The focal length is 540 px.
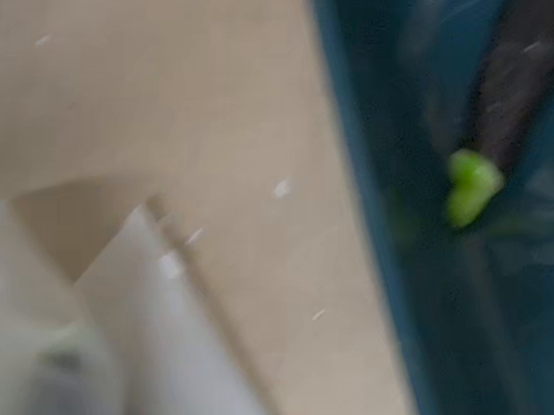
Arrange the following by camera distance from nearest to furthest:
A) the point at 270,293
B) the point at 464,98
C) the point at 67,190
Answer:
the point at 464,98
the point at 270,293
the point at 67,190

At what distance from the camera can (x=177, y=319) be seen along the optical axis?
0.291 m

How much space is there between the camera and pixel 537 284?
0.668ft

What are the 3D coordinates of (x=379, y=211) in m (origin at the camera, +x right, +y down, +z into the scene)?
(0.034, 0.001, 0.176)

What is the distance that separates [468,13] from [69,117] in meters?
0.245

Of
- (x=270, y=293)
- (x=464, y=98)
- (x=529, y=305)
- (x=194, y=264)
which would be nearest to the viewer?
(x=529, y=305)

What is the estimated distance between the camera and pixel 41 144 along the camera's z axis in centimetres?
38.2

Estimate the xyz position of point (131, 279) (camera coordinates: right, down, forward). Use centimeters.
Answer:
(-7.4, 3.8, 31.4)

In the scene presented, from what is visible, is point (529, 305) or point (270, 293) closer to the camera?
point (529, 305)

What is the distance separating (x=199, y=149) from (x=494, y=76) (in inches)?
6.57

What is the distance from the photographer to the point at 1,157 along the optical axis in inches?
15.59

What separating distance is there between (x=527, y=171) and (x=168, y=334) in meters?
0.191

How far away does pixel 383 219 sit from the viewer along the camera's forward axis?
0.174 metres

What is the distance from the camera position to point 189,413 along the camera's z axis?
0.271 metres

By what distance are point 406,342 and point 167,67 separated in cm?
24.3

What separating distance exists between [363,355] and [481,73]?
4.91 inches

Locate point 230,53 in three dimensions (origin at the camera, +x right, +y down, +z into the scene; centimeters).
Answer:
(-2.1, -7.8, 33.2)

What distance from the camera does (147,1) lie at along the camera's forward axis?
0.377m

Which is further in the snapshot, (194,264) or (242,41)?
(242,41)

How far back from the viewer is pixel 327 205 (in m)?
0.270

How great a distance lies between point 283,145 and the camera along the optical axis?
0.967 ft

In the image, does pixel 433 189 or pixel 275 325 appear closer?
pixel 433 189

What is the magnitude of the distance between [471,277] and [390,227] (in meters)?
0.061
